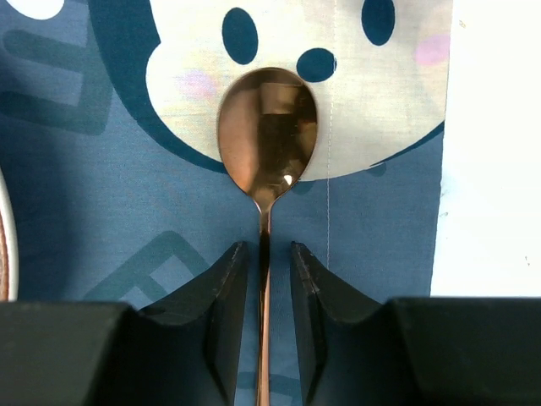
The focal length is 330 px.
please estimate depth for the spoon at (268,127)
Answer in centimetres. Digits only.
13.0
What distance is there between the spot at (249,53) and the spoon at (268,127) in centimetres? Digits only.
3.1
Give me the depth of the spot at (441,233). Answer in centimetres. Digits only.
15.8
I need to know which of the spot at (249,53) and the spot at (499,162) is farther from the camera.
spot at (499,162)
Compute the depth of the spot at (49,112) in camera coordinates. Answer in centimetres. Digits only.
12.9
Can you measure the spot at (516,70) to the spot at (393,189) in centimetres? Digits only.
7.5
